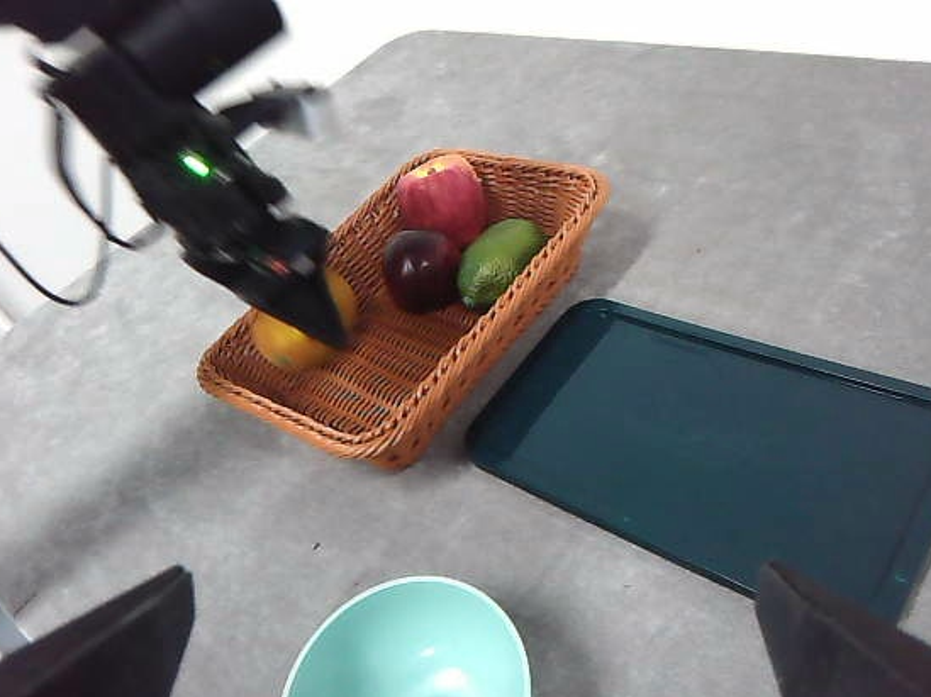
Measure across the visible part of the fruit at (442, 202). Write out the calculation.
Real span ~ 6.6 cm
Opposite edges: (401, 211), (484, 194)
Span in pixels = sqrt((484 - 401)**2 + (211 - 194)**2) = 85 px
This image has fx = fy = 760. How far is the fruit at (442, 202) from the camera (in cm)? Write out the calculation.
Depth = focal length * real span / span in pixels = 760 * 6.6 / 85 = 59.0 cm
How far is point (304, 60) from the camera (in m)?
1.152
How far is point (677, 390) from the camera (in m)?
0.488
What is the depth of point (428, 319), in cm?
58.8
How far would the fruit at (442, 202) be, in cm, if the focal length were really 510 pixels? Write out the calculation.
Depth = focal length * real span / span in pixels = 510 * 6.6 / 85 = 39.6 cm
